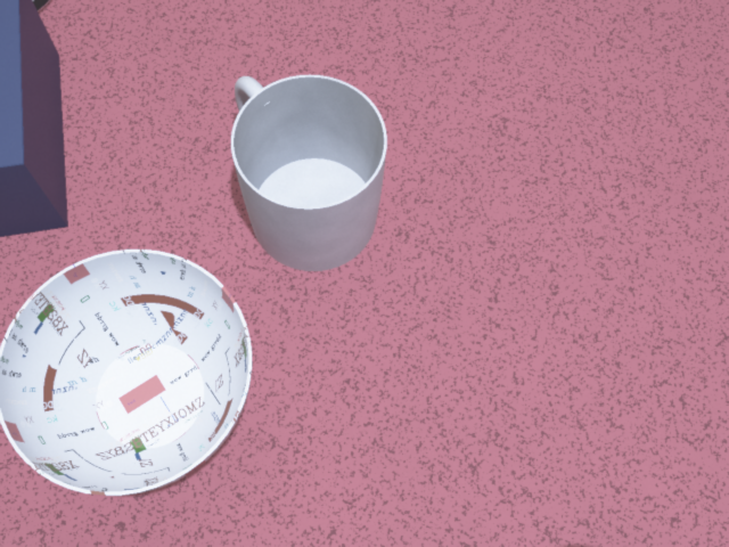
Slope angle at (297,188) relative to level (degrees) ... 0
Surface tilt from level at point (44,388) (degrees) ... 59
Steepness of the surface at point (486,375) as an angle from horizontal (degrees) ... 0
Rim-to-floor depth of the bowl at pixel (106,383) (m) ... 0.060
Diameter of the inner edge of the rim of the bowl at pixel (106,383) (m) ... 0.123
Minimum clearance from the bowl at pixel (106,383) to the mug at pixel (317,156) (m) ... 0.045
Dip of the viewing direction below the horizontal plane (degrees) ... 67
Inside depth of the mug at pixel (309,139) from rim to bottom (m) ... 0.085
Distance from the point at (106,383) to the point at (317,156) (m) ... 0.191
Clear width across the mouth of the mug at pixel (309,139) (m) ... 0.081
